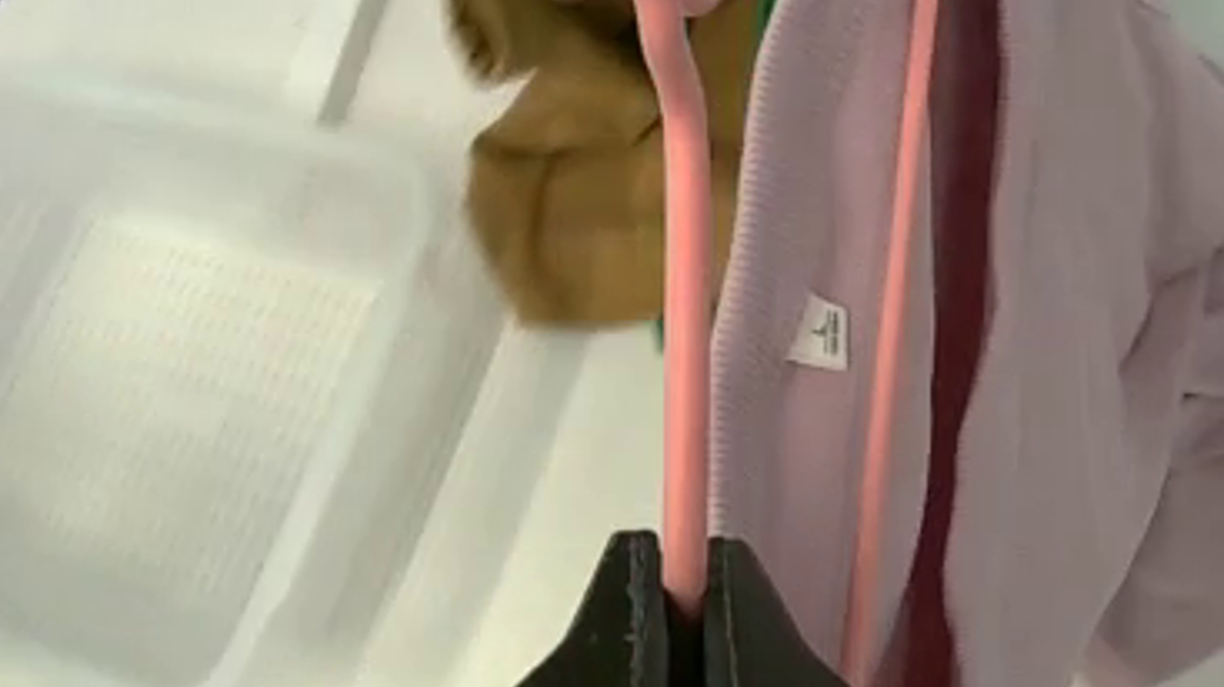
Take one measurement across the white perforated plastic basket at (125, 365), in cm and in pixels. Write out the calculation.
Actual span: about 25.7 cm
Opposite edges: (7, 645), (229, 112)
Span in pixels = sqrt((229 - 7)^2 + (645 - 112)^2) = 577 px
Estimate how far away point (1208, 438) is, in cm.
51.4
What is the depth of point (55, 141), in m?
0.712
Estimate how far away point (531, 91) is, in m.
0.688
